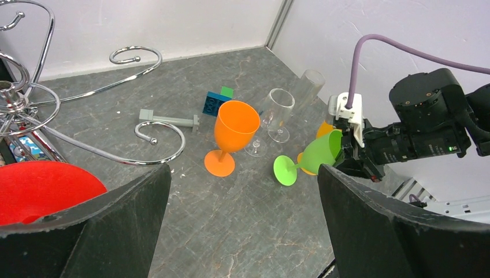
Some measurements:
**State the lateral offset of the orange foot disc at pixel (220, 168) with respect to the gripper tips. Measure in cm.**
The lateral offset of the orange foot disc at pixel (220, 168) from the gripper fingertips is 6.3 cm to the left.

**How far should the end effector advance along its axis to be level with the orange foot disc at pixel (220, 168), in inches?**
In the gripper's forward direction, the gap from the tips to the orange foot disc at pixel (220, 168) measures 9.5 in.

